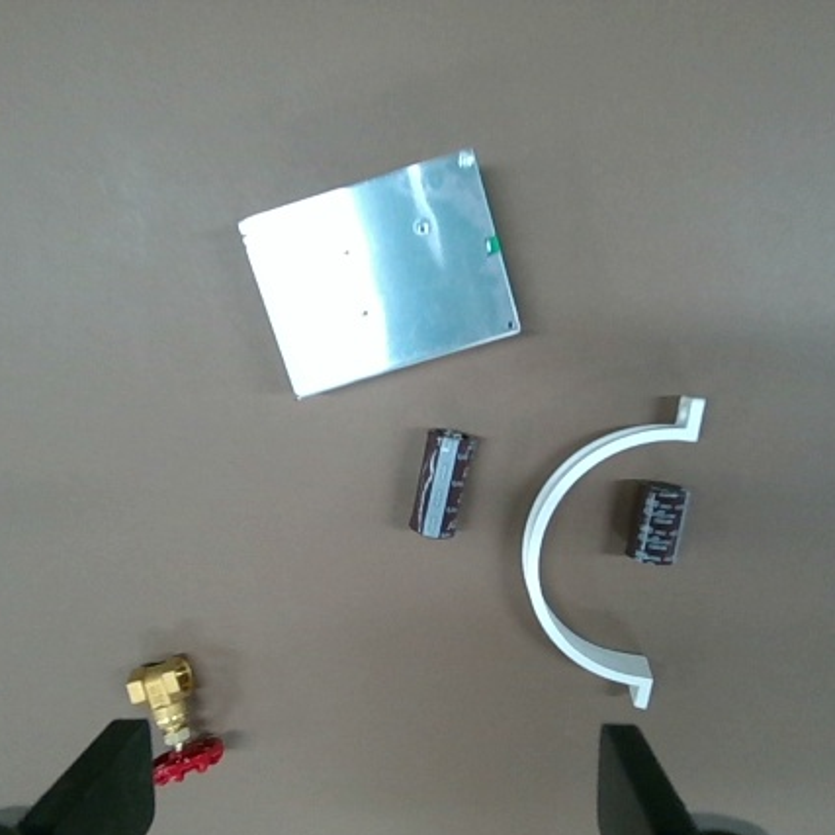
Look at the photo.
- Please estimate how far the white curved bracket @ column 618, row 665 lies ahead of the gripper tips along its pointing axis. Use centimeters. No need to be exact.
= 31
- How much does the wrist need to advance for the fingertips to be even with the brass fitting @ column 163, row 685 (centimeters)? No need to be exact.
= 31
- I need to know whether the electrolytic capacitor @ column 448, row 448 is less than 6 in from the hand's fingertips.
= Nope
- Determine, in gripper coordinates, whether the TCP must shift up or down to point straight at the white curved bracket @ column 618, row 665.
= down
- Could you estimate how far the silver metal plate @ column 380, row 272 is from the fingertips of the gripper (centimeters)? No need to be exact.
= 30
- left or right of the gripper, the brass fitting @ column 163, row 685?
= left
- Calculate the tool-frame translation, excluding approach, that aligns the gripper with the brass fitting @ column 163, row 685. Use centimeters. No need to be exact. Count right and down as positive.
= -16, 10
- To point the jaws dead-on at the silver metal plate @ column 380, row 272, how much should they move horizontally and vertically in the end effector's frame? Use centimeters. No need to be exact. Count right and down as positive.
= -1, -15
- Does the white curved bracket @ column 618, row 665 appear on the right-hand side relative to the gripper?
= Yep
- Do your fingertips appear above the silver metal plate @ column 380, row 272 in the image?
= Nope
